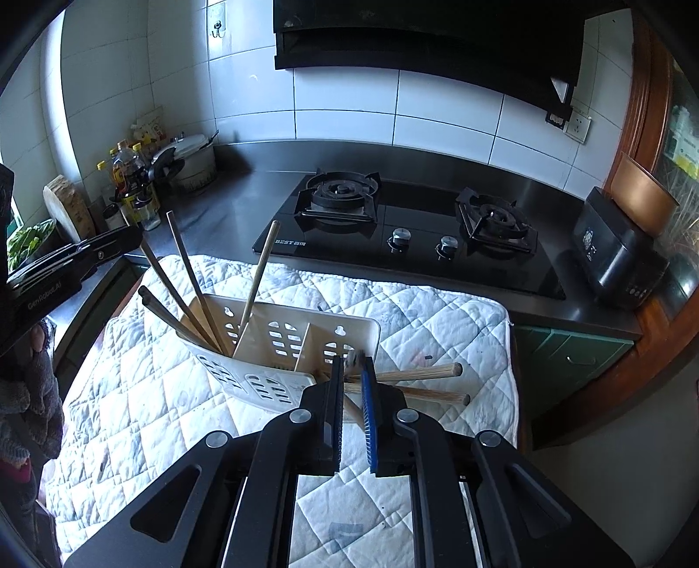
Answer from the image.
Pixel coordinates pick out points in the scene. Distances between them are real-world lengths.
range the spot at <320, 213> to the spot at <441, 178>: 44.3 centimeters
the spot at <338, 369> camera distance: 11.2 centimeters
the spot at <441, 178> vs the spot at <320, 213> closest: The spot at <320, 213>
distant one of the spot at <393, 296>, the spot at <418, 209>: The spot at <418, 209>
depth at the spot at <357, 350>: 26.7 centimeters
